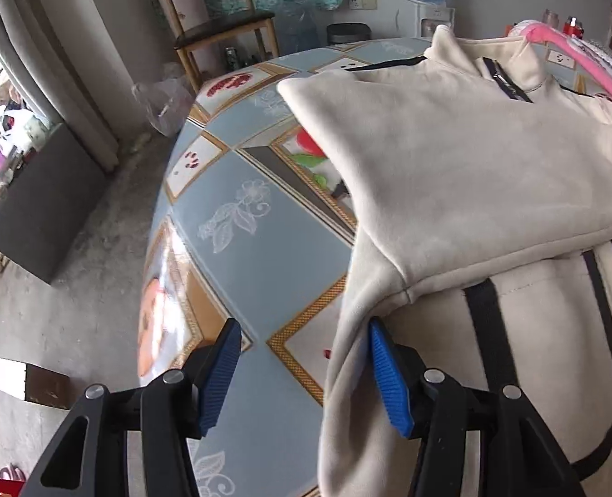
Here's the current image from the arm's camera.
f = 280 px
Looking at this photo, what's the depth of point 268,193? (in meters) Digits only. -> 0.188
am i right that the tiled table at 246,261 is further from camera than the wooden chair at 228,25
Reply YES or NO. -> NO.
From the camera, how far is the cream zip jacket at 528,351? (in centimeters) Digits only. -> 9.6
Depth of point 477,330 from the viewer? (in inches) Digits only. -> 4.5
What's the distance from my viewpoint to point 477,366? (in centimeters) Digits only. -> 10.6
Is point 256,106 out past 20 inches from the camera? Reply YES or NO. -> NO.
